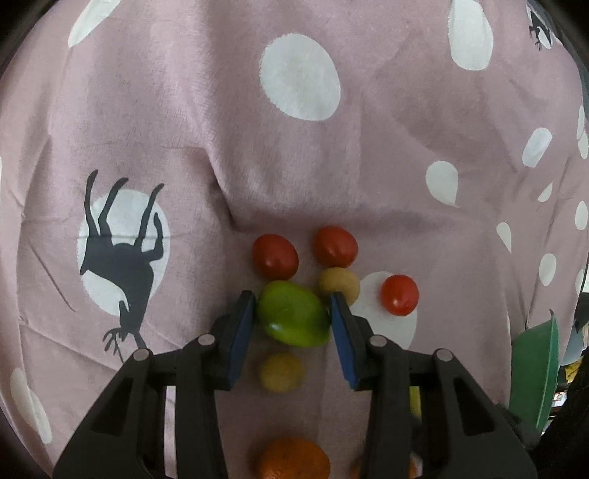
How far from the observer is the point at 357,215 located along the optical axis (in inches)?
5.80

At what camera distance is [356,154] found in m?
0.146

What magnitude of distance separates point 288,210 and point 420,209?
113mm

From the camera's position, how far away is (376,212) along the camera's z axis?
0.151 m

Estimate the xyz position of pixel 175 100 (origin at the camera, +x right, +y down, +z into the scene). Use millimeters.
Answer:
(-65, -76, 93)

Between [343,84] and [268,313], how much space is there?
169 mm

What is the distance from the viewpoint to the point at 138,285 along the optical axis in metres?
0.097

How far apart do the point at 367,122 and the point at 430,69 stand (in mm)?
80

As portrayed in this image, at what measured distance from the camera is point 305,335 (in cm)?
10.8

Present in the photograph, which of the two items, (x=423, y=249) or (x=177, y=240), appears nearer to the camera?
(x=177, y=240)

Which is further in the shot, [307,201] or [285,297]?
[307,201]

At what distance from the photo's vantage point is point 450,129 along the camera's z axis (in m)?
0.169

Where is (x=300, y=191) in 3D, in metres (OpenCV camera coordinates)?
(0.003, -0.029, 0.131)

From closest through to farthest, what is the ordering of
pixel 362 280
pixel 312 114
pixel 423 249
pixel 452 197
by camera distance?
pixel 312 114, pixel 362 280, pixel 423 249, pixel 452 197

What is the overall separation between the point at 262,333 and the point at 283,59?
0.563ft

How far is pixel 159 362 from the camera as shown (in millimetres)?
67

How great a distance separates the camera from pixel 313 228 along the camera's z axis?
0.144 m

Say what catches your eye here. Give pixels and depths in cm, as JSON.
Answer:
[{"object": "bright green fruit", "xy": [293, 313], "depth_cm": 10.9}, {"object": "pink polka-dot cloth", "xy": [258, 129], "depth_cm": 11.6}, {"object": "tan fruit", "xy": [340, 283], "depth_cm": 12.7}]
